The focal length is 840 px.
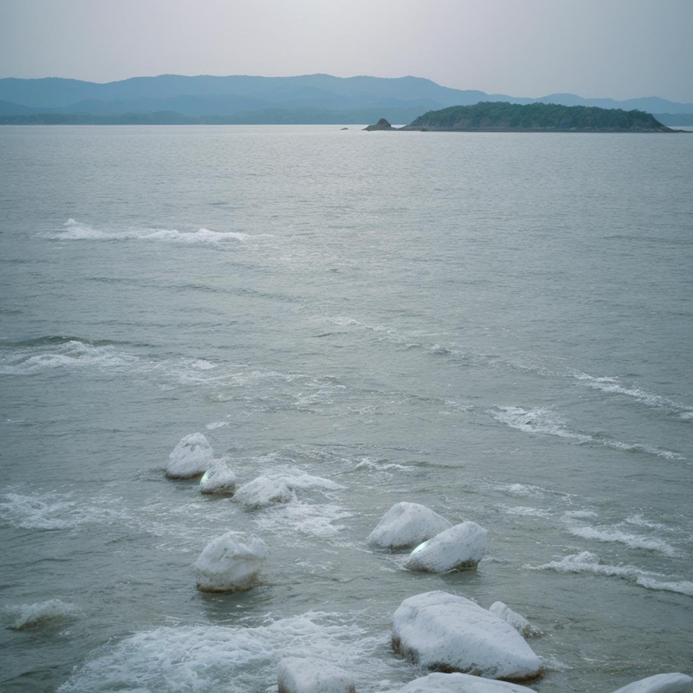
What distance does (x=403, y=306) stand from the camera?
32.5 m

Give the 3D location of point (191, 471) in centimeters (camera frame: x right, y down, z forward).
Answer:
(-315, 255, 1712)

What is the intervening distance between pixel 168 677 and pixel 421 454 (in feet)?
29.1

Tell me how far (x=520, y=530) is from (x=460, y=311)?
1696 centimetres

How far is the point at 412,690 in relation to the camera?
937 centimetres

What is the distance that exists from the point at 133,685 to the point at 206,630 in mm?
1475

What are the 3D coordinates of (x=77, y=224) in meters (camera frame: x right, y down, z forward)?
(-16.86, -7.60, 53.00)

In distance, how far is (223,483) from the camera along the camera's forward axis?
16.5 meters

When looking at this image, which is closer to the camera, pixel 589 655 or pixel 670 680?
pixel 670 680

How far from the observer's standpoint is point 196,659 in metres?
10.9

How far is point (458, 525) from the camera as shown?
45.3ft

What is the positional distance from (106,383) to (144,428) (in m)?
3.99

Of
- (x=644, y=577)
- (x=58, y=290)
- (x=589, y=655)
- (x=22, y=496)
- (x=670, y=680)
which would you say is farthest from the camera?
(x=58, y=290)

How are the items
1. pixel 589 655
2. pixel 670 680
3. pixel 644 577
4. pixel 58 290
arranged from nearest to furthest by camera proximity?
pixel 670 680 < pixel 589 655 < pixel 644 577 < pixel 58 290

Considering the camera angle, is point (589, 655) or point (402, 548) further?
point (402, 548)

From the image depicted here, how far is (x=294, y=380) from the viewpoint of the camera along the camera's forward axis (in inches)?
927

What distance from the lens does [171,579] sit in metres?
13.1

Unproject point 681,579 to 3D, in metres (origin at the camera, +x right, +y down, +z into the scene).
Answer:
(5.21, 3.62, 13.08)

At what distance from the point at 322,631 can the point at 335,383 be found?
1205 centimetres

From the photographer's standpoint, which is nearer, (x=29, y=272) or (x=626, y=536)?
(x=626, y=536)

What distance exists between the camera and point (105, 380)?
23582 mm

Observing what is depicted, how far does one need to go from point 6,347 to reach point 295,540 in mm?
16237

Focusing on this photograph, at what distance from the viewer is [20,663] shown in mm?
10911
